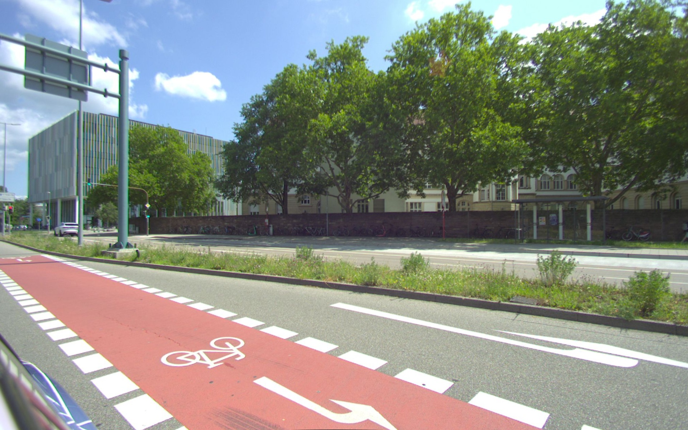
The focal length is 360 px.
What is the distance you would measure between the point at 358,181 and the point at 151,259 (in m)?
30.3

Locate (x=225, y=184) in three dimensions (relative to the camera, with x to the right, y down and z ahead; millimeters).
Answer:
(-12051, -3053, 38086)

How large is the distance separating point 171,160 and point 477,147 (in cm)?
4321

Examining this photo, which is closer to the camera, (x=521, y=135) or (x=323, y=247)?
(x=323, y=247)

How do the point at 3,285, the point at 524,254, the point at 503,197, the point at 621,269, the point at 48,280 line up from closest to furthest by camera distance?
1. the point at 3,285
2. the point at 48,280
3. the point at 621,269
4. the point at 524,254
5. the point at 503,197

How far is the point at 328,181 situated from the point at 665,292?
3498 centimetres

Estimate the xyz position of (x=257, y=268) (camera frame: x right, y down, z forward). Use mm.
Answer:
(-2052, 1353, 9066)

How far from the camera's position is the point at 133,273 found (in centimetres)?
987

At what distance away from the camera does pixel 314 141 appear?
26.6 metres

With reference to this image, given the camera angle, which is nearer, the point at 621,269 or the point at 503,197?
the point at 621,269

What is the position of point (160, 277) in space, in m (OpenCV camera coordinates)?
(-4.50, 1.56, 9.02)

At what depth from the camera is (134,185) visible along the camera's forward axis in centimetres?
4517

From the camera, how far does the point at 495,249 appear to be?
18.7 meters

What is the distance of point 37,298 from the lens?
676 cm

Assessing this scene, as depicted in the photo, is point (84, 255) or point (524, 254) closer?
point (84, 255)

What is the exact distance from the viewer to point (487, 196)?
183ft

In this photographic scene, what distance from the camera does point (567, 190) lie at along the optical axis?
61151mm

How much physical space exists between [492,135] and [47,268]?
76.5 feet

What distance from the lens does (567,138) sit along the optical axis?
73.4 ft

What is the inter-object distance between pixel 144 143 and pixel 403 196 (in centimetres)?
3869

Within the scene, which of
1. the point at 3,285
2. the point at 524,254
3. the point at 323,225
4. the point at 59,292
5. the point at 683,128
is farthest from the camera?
the point at 323,225

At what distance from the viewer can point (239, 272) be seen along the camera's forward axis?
8903 mm

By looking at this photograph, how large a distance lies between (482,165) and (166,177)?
47.1m
